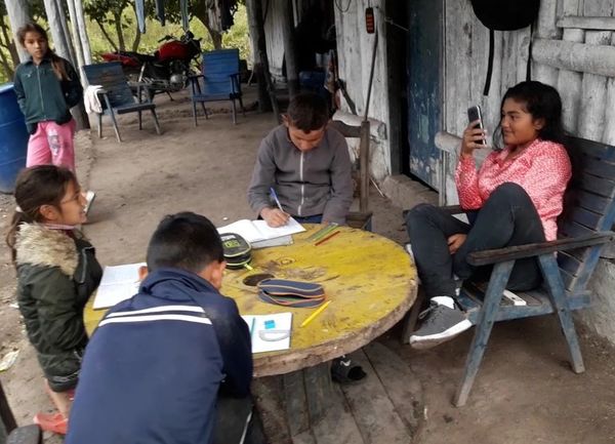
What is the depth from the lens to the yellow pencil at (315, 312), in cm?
182.8
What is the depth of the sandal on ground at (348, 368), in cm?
264.8
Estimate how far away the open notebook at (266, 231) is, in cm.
254.3
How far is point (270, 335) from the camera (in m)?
1.76
